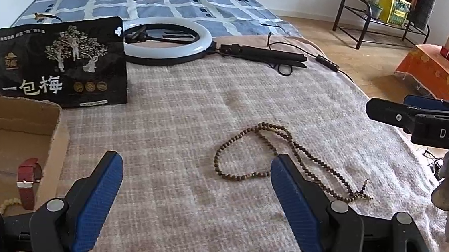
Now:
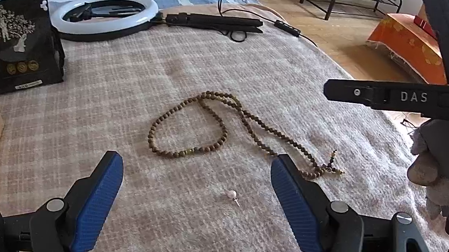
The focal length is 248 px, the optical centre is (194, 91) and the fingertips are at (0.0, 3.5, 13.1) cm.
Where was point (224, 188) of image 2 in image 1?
[278, 208]
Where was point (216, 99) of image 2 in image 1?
[270, 130]
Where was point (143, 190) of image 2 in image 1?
[211, 207]
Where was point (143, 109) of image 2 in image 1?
[208, 136]
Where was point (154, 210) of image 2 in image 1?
[221, 225]
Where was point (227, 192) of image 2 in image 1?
[280, 212]
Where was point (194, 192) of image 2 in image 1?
[254, 210]
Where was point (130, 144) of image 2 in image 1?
[198, 167]
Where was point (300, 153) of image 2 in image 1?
[338, 180]
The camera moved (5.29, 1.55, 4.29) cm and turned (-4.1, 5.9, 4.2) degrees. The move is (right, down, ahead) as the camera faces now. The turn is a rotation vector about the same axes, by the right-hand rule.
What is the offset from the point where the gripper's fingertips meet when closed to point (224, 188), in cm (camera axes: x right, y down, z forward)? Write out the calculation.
In image 1: (278, 208)
Lens distortion: too large to triangulate
Depth ≈ 24.5 cm
Right of the camera ≈ 3.1 cm
Down from the camera ≈ 10.2 cm
Offset = (right, down, depth) − fingertips = (3.1, 10.2, 24.5) − (0.0, 3.5, 13.1) = (3.1, 6.7, 11.4) cm
Would closing now pinch that exact spot? no
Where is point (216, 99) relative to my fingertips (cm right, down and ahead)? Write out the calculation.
In image 1: (270, 130)
Lens distortion: too large to triangulate
Depth ≈ 33.5 cm
Right of the camera = (x − centre x) × depth / focal length = (216 − 194) × 33.5 / 248 = 3.0 cm
Down from the camera = (y − centre y) × depth / focal length = (99 − 91) × 33.5 / 248 = 1.1 cm
Offset = (right, down, depth) − fingertips = (3.0, 1.1, 33.5) − (0.0, 3.5, 13.1) = (3.0, -2.4, 20.4) cm
Would closing now pinch that exact spot? no
